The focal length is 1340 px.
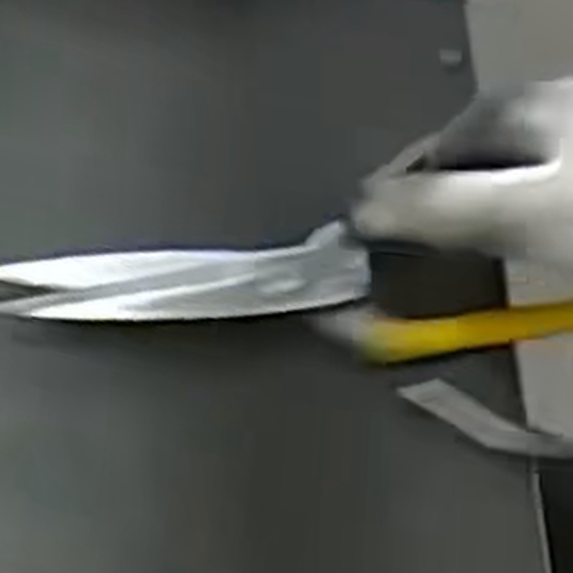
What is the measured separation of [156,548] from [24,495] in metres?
0.038

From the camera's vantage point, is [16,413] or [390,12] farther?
[390,12]

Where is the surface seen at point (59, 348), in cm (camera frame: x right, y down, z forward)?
(-6.4, 1.7, 37.5)

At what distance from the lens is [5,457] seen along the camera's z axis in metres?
0.364

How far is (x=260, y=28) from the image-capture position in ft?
1.543

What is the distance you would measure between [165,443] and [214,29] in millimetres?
163

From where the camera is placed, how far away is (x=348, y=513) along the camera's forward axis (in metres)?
0.370

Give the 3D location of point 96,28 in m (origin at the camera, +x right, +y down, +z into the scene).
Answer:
(-0.065, -0.089, 0.456)

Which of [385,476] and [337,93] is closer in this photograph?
[385,476]

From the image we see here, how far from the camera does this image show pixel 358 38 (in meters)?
0.474

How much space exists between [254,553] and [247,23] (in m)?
0.194

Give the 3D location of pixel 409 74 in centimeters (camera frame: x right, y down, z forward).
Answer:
(4.3, -7.5, 47.6)

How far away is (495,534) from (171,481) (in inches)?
3.43

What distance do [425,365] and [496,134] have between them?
0.070 metres

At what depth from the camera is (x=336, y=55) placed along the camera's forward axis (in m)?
0.474

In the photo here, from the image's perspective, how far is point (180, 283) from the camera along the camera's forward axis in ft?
1.274

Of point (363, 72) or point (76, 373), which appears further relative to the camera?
point (363, 72)

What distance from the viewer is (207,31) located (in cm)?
46.6

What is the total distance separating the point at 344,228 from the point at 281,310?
32 millimetres

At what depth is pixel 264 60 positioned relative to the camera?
1.545ft

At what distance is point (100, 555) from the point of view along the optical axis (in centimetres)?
35.8
